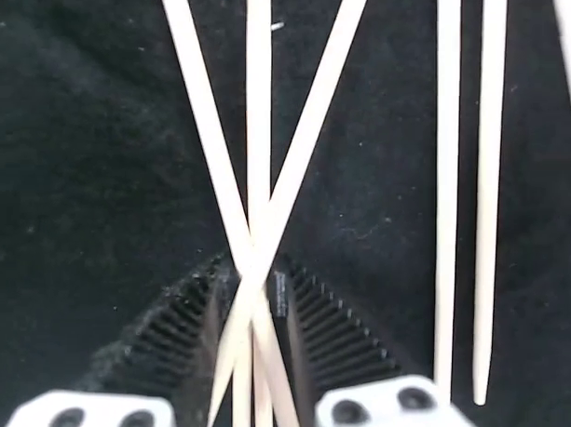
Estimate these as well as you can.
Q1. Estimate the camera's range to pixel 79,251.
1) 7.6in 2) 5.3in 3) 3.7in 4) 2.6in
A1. 2

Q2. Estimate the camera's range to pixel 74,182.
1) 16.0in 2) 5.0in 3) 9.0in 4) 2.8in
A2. 2

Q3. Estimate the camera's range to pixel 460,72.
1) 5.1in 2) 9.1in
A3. 1

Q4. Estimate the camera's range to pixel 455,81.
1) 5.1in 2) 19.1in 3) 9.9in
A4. 1

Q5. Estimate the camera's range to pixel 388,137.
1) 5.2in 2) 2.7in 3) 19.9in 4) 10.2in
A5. 1

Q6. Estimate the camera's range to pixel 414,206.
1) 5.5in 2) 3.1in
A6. 1

